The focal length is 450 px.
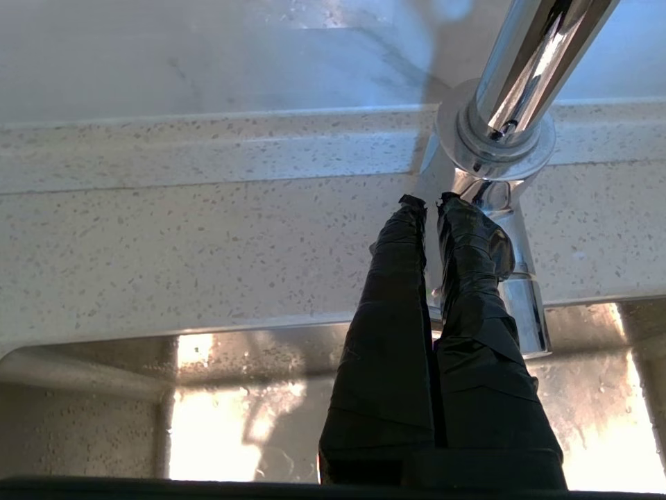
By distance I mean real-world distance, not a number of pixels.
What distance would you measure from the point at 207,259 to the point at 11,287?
99 mm

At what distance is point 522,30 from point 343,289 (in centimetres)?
16.4

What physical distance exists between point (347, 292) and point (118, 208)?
0.438 feet

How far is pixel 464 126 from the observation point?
0.151m

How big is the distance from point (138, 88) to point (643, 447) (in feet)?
1.630

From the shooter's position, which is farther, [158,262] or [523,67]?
[158,262]

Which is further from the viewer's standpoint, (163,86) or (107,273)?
(107,273)

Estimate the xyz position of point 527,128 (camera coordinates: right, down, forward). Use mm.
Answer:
(62, -39, 140)

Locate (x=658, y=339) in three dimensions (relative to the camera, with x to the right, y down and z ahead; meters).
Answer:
(0.295, 0.081, 0.379)

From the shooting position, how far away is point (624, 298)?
24.6cm

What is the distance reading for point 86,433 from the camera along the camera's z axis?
31.3cm

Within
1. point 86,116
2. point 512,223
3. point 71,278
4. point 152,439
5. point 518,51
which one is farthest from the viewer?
point 152,439

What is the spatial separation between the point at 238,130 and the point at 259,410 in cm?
28.1

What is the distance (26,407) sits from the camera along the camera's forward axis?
263 mm

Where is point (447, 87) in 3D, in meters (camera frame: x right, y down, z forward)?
(0.055, -0.077, 0.212)

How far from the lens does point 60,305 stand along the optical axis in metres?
0.248

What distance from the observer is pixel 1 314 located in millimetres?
246

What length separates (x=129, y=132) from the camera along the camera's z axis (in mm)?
226

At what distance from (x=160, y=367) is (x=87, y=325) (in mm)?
108

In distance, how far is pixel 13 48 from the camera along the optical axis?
17.8cm

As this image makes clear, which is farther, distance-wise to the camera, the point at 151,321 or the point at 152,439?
the point at 152,439

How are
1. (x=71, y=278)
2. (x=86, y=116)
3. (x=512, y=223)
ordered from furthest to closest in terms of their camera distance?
(x=71, y=278) > (x=86, y=116) > (x=512, y=223)

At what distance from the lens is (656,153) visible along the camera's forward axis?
0.836ft
